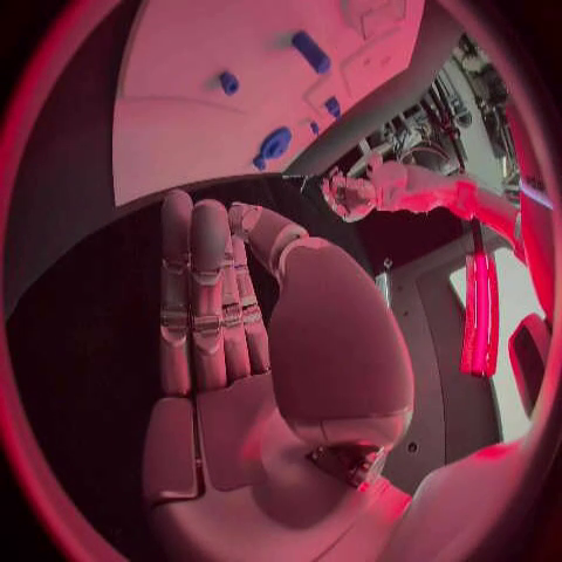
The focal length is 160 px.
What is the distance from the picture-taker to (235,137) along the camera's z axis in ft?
0.576

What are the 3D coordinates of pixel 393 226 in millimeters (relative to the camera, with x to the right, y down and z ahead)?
(2158, -793, 2387)

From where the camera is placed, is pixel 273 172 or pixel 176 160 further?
pixel 273 172

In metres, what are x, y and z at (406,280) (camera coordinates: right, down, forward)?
(2.226, 0.007, 2.172)

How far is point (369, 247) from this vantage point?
2623 mm

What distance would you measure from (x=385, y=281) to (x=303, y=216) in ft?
7.197

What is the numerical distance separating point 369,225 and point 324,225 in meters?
1.675

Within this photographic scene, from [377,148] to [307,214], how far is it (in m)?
0.993

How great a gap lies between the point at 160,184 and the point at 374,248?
315.1 centimetres

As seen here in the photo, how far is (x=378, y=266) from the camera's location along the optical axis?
263.0 cm

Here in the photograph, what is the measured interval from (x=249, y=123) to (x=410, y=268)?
3.223 metres

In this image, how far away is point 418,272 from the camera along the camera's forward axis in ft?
6.830

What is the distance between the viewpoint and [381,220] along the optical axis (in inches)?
96.22

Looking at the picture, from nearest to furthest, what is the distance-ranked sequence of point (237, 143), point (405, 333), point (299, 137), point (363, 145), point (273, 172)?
point (237, 143), point (299, 137), point (273, 172), point (363, 145), point (405, 333)

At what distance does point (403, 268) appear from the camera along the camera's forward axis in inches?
94.13

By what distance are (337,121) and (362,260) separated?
7.506ft

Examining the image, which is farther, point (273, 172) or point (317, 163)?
point (317, 163)

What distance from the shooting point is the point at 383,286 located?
2.414m

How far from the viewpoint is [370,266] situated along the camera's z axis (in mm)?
2643

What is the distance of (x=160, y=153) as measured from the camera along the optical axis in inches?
4.51

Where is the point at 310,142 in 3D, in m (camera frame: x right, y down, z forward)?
(0.081, -0.269, 0.323)

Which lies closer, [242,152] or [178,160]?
[178,160]

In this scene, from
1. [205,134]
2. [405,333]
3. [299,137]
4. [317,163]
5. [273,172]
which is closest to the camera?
[205,134]
